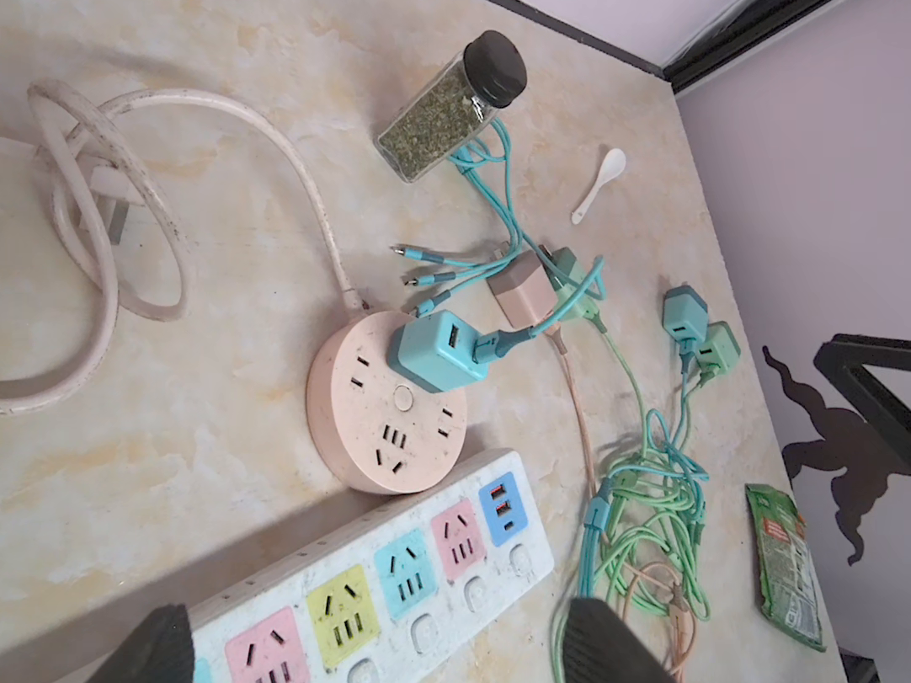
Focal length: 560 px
- Would you need to add to the power strip located at (317, 642)'s x-coordinate to reach the centre's x?
Options: yes | no
- yes
- If the spice jar located at (480, 81) stays put and the power strip located at (317, 642) is nudged so they separate, which way is the power strip located at (317, 642) nudged, left or right, as the camera sees it?
Options: right | left
- left
